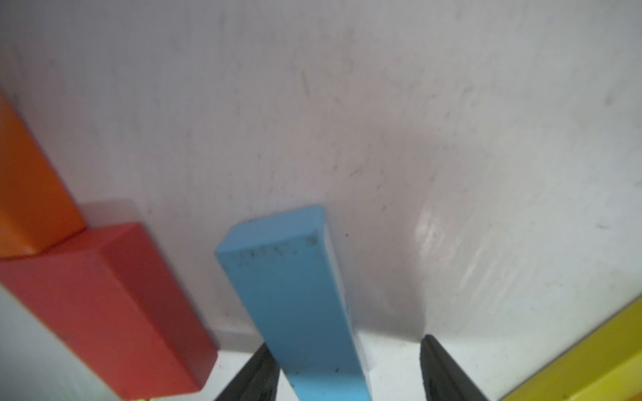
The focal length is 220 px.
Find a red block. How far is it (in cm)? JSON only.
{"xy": [104, 305], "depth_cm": 6.4}
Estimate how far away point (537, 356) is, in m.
0.109
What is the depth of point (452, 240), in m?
0.076
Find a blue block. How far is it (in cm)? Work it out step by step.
Position in the image: (288, 287)
Opposite edges: (256, 326), (345, 301)
Size in pixels = √((345 − 256)² + (326 − 301)²) = 92 px
True size ≈ 2.9 cm
Distance from the camera = focal length × true size ÷ size in pixels = 220 × 2.9 ÷ 92 = 6.9 cm
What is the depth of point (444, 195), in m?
0.068
